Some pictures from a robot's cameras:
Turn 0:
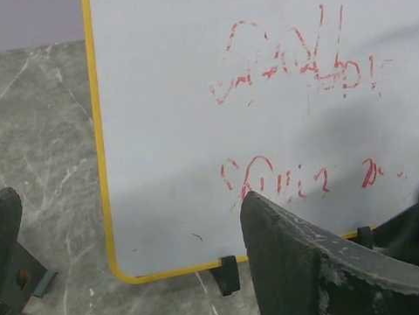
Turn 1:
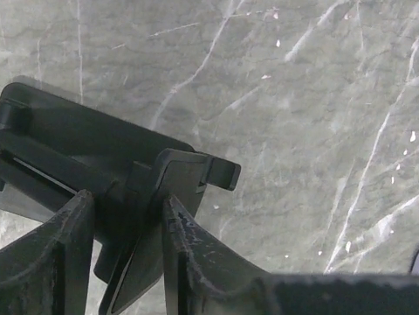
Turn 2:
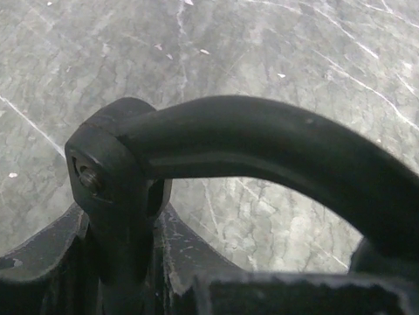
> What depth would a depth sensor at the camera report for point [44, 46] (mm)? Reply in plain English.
Around 296 millimetres.
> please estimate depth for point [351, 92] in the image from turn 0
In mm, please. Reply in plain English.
Around 371 millimetres.
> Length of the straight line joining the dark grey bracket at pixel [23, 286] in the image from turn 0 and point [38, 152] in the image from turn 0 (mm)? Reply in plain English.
That's roughly 164 millimetres.
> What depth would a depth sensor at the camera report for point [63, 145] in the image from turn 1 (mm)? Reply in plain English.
165 millimetres from the camera.
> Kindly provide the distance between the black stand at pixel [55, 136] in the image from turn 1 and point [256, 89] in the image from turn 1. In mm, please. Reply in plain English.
Somewhere around 123 millimetres.
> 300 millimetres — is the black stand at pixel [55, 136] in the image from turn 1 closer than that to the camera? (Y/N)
Y
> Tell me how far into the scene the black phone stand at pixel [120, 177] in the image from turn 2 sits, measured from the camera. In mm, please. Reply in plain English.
Approximately 79 millimetres.
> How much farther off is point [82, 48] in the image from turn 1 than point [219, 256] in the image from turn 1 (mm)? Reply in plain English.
Just about 116 millimetres.
